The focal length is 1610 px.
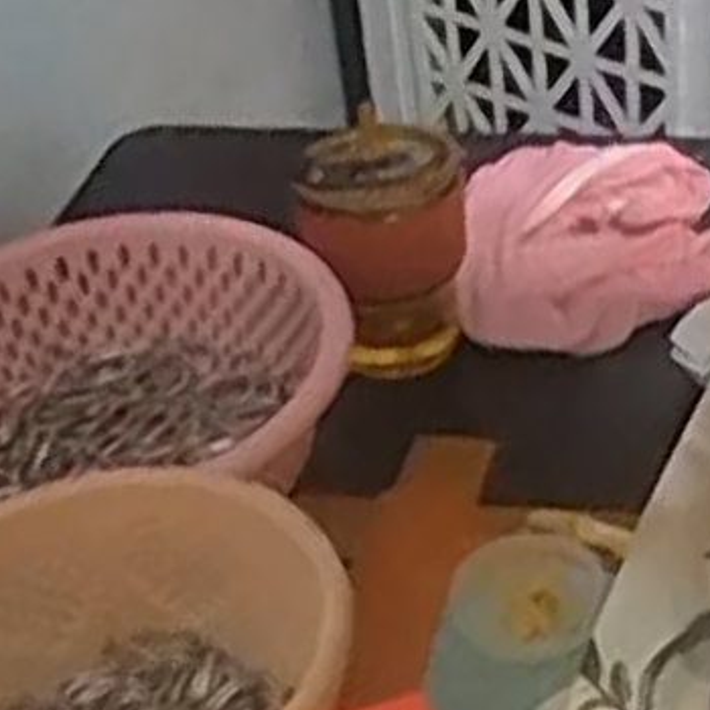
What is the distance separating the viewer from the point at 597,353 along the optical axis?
0.816 metres

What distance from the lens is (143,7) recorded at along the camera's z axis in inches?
43.95

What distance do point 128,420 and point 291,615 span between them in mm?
180

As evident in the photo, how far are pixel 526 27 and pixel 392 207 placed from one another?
1.553 feet

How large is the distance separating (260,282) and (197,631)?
8.03 inches

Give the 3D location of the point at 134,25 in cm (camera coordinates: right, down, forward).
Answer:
(-14.8, -22.2, 110.9)

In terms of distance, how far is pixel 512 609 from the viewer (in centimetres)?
68.2

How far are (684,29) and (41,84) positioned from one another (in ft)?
1.406

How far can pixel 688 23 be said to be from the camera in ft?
3.571

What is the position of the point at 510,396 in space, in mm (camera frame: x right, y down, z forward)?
(77, 21, 798)

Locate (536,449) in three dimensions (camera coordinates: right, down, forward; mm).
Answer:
(87, 45, 767)

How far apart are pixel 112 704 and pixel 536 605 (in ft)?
0.592

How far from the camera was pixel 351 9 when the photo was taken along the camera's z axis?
1.367 m

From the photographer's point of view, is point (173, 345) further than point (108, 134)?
No

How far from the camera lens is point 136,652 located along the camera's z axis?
0.665 meters

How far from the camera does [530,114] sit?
1223mm

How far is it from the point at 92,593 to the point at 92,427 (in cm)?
15.3

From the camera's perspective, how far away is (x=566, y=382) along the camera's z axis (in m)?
0.801

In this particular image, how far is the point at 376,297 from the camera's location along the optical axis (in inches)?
30.86
